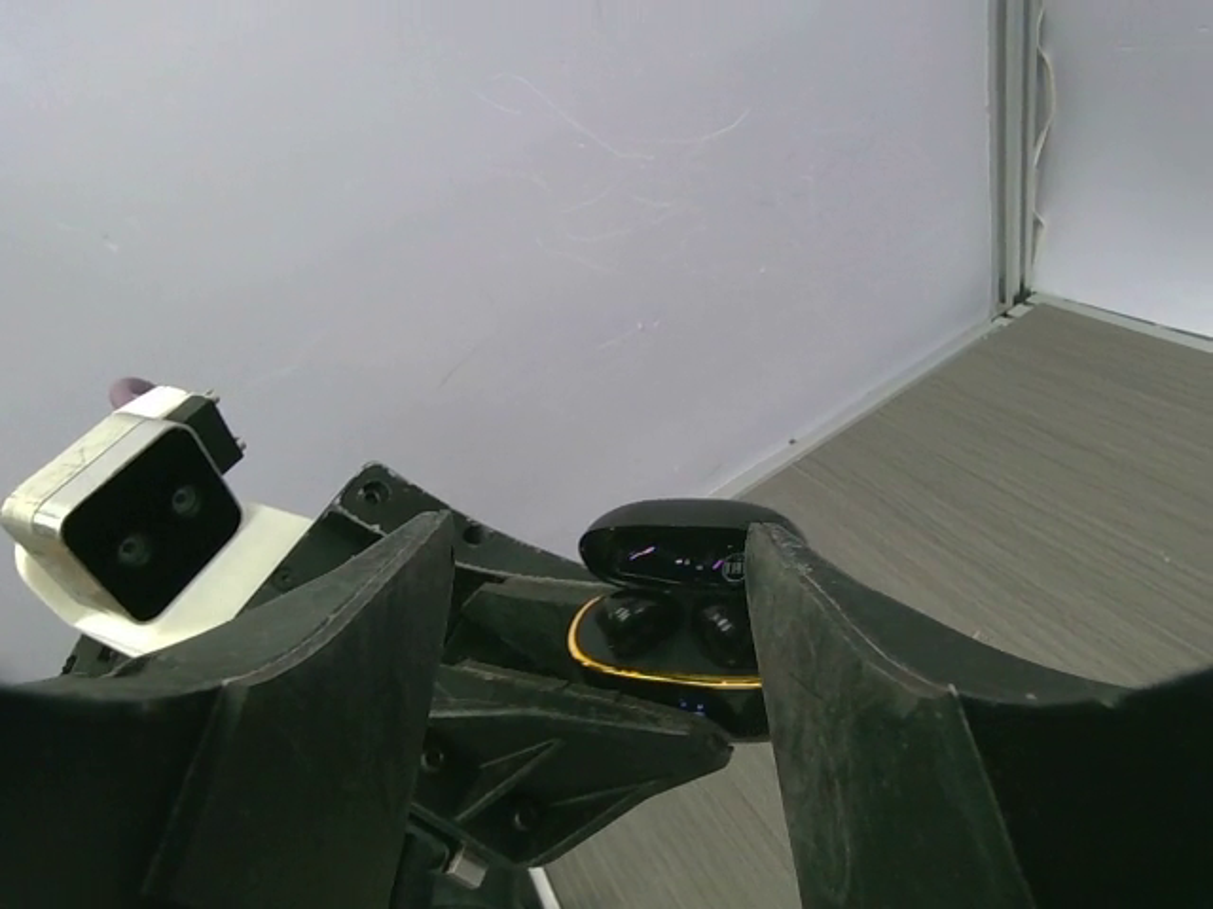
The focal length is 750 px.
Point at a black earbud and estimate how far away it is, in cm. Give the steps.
Location: (637, 620)
Opposite edges: (605, 634), (673, 601)
Span in the image = √((673 − 605)² + (634 − 601)²) = 76 px
Real span ≈ 1.7 cm
Distance = focal length × real span ÷ span in the image = 750 × 1.7 ÷ 76 = 16.8 cm
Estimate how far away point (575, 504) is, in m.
0.716
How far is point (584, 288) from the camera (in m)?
0.623
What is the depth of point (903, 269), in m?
0.770
